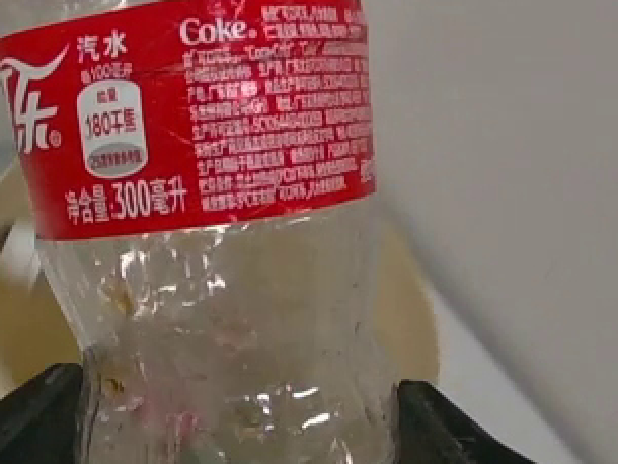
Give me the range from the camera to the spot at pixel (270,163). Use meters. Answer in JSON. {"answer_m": 0.136}
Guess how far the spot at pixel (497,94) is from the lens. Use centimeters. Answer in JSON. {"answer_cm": 73.0}
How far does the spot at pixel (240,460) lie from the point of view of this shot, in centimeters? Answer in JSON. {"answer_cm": 13.9}
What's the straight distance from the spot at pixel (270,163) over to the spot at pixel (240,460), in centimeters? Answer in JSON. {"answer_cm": 5.3}
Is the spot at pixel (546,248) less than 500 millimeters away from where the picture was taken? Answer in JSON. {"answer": false}
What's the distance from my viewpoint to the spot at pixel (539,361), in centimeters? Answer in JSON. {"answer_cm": 76.5}
